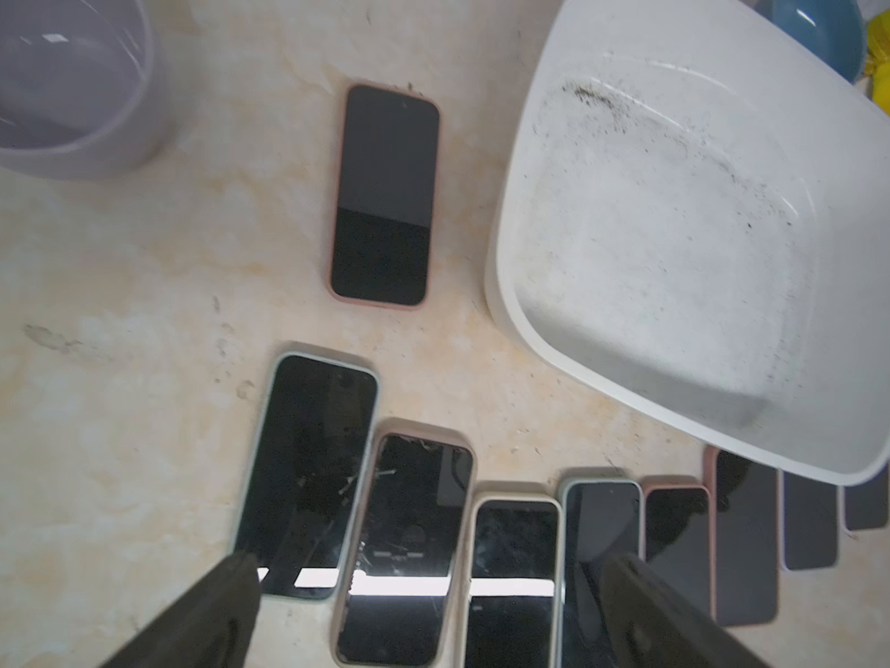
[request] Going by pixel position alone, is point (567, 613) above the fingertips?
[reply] No.
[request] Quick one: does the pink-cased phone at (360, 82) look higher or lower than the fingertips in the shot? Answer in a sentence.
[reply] The pink-cased phone at (360, 82) is higher in the shot.
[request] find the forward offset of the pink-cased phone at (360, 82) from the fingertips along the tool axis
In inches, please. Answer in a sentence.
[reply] Measured along the approach axis, the fingertips are short of the pink-cased phone at (360, 82) by 10.4 inches.
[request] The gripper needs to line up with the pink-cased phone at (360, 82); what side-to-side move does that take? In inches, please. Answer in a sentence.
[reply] Lining my fingers up with the pink-cased phone at (360, 82) takes a sideways move of 1.6 inches left.
